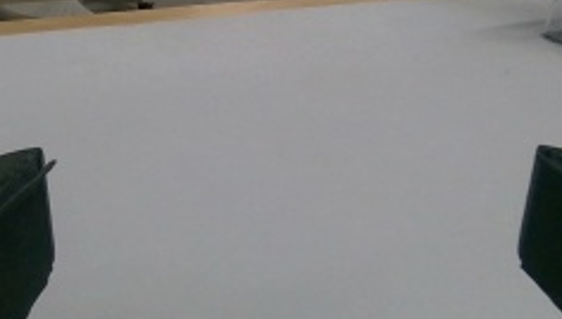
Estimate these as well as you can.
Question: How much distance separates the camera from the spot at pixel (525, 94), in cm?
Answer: That's 38.1 cm.

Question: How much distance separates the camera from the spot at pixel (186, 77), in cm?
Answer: That's 35.6 cm.

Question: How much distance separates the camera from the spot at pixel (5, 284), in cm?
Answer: That's 7.3 cm.

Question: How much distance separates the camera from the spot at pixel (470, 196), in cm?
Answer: That's 27.1 cm.

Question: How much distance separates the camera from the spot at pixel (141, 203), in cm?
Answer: That's 24.0 cm.

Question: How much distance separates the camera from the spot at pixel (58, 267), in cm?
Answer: That's 20.2 cm.

